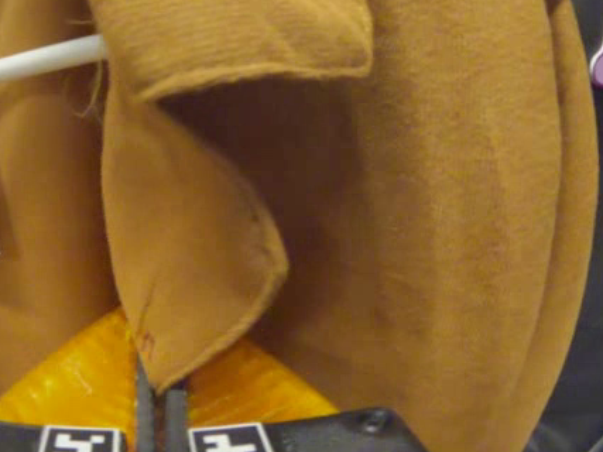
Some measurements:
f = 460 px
measured depth of point (171, 67) = 6.0 cm.
measured depth of point (157, 208) = 9.2 cm.
measured depth of point (2, 78) = 9.7 cm.
measured depth of point (85, 137) = 12.0 cm.
measured depth of point (243, 206) = 8.7 cm.
measured depth of point (100, 4) = 5.6 cm.
point (93, 226) camera range = 13.4 cm.
